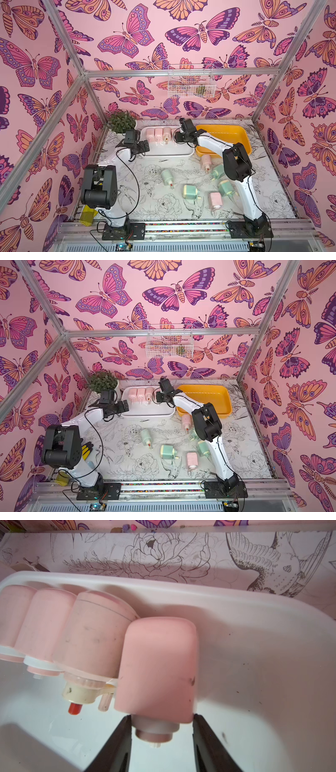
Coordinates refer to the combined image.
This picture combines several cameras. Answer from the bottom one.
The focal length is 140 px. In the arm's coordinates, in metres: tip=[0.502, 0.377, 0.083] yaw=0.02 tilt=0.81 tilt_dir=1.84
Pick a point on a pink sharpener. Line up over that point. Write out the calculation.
Pink sharpener: at (155, 664)
Where the gripper would land: (163, 724)
Error right in the image ≈ 0.002 m
Error up in the image ≈ 0.034 m
Image right, in the arm's axes = (cos(yaw), sin(yaw)) = (cos(0.02), sin(0.02)) = (1.000, 0.020)
Image up, in the arm's axes = (-sin(yaw), cos(yaw)) = (-0.020, 1.000)
Move = error right · image right + error up · image up = 0.002 · (1.000, 0.020) + 0.034 · (-0.020, 1.000) = (0.001, 0.034) m
New position = tip + move = (0.502, 0.377) + (0.001, 0.034) = (0.503, 0.411) m
Distance to move = √(0.001² + 0.034²) = 0.034 m
Lined up to begin with (within 0.02 m)? 0.034 ≥ 0.02, so no
